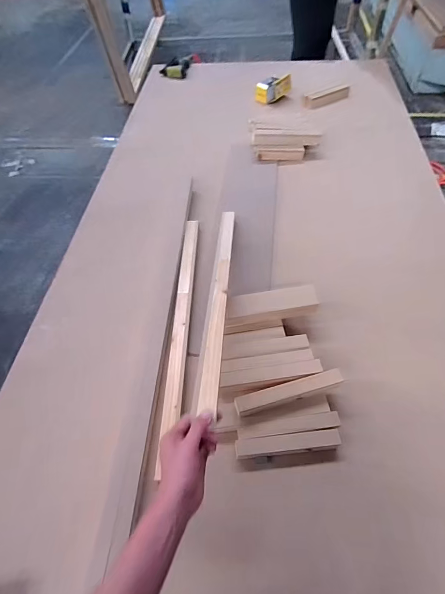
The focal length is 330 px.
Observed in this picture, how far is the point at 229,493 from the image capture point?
622 mm

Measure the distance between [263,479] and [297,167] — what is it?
3.418 ft

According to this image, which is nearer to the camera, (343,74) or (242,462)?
(242,462)

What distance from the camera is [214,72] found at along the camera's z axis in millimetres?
1761

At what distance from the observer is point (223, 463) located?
0.636m

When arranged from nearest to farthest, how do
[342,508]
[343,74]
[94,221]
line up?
[342,508] → [94,221] → [343,74]

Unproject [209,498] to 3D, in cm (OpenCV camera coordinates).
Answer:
(-2.6, 38.8, 60.9)

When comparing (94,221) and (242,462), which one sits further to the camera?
(94,221)

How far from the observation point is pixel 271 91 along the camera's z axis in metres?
1.501

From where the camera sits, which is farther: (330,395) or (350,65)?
(350,65)

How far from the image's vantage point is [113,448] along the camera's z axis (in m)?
0.657

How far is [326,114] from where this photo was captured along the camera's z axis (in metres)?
1.397

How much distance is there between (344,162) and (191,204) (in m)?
0.587

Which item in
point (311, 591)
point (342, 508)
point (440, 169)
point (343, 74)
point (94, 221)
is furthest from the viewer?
point (440, 169)

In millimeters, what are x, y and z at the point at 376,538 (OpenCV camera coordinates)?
(296, 465, 612)

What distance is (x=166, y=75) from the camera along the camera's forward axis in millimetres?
1728

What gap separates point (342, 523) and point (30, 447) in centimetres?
65.2

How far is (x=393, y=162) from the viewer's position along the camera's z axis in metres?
1.198

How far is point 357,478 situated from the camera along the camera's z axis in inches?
25.85

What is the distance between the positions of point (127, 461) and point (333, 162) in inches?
46.27

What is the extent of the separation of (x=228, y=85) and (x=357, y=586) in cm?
192.4

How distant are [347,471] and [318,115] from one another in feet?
4.268

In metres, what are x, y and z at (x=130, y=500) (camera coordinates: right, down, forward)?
(-0.174, 0.386, 0.596)
